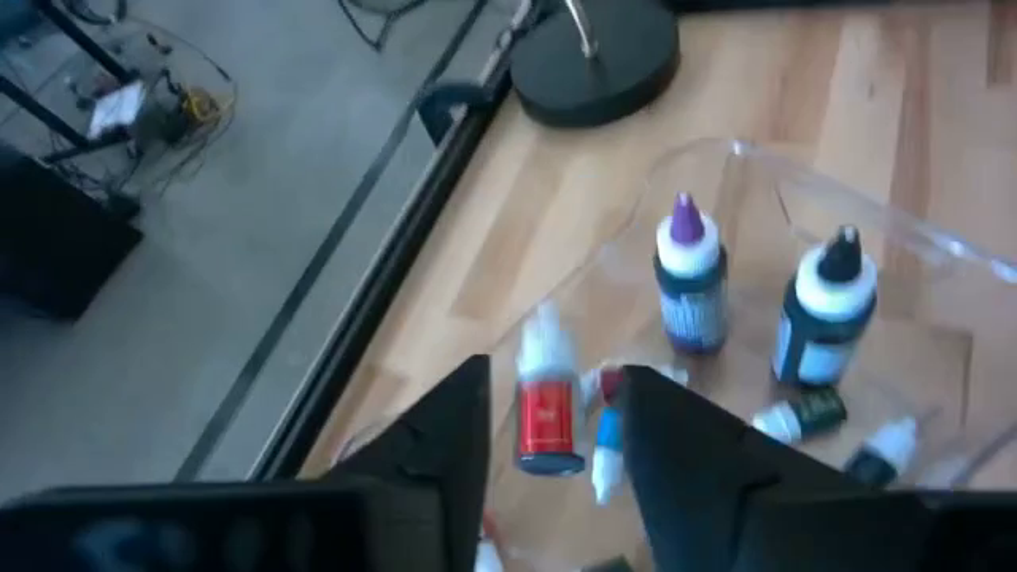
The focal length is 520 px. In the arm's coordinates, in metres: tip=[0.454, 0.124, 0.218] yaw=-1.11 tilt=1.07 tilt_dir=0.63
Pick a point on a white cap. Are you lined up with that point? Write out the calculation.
White cap: pixel (545, 350)
Spot straight below the gripper: (560, 381)
Error right in the picture ≈ -0.001 m
Error up in the picture ≈ 0.004 m
Picture right, in the arm's axes = (cos(yaw), sin(yaw)) = (cos(-1.11), sin(-1.11)) = (0.445, -0.896)
Picture up, in the arm's axes = (-sin(yaw), cos(yaw)) = (0.896, 0.445)
Move = error right × picture right + error up × picture up = -0.001 × (0.445, -0.896) + 0.004 × (0.896, 0.445) = (0.003, 0.003) m
Target = tip + move = (0.454, 0.124) + (0.003, 0.003) = (0.457, 0.127) m
Distance to move = √(0.003² + 0.003²) = 0.004 m
Lined up (within 0.02 m)? 0.004 < 0.02, so yes
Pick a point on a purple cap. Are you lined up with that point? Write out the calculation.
Purple cap: pixel (687, 221)
Spot straight below the gripper: (560, 381)
Error right in the picture ≈ 0.046 m
Error up in the picture ≈ 0.115 m
Picture right, in the arm's axes = (cos(yaw), sin(yaw)) = (cos(-1.11), sin(-1.11)) = (0.445, -0.896)
Picture up, in the arm's axes = (-sin(yaw), cos(yaw)) = (0.896, 0.445)
Move = error right × picture right + error up × picture up = 0.046 × (0.445, -0.896) + 0.115 × (0.896, 0.445) = (0.124, 0.010) m
Target = tip + move = (0.454, 0.124) + (0.124, 0.010) = (0.578, 0.134) m
Distance to move = √(0.124² + 0.010²) = 0.124 m
Lined up (within 0.02 m)? 0.124 ≥ 0.02, so no
